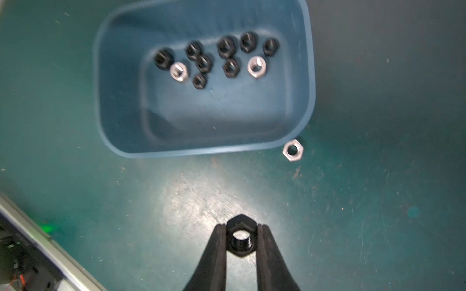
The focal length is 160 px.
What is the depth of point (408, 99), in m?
0.20
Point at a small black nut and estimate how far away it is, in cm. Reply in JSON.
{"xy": [270, 45], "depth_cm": 22.4}
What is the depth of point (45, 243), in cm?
27.9
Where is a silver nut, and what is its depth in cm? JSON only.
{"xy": [178, 70], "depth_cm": 24.3}
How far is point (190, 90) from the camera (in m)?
0.24
